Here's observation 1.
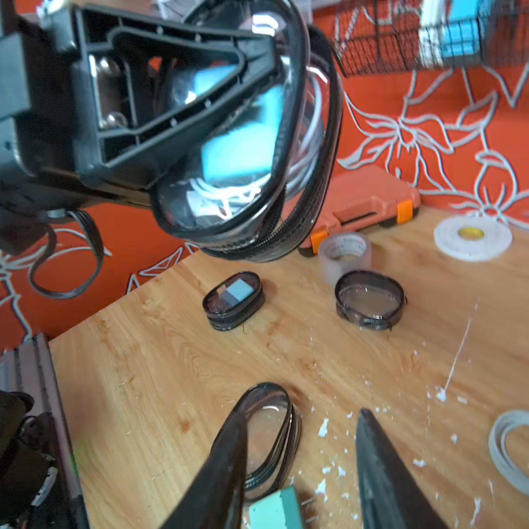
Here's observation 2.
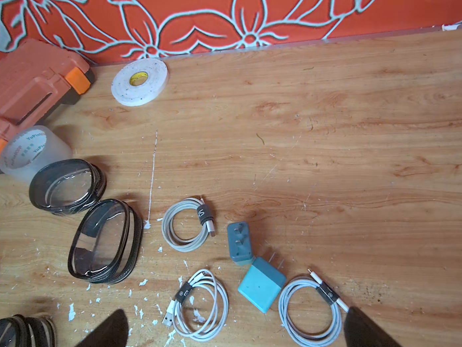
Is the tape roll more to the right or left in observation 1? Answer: right
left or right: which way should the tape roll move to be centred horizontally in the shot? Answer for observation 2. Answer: right
